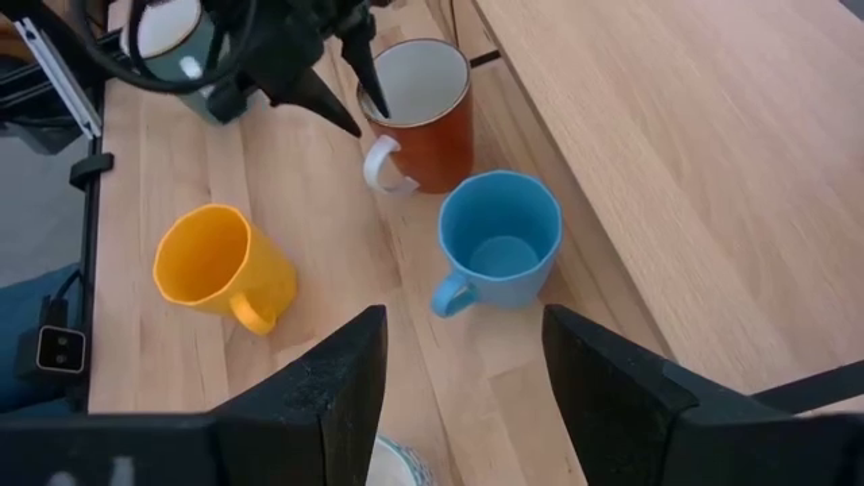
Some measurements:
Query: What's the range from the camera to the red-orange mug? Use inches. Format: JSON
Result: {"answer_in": 14.1}
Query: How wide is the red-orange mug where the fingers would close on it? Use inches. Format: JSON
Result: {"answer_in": 3.4}
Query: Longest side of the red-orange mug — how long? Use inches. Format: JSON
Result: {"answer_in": 5.4}
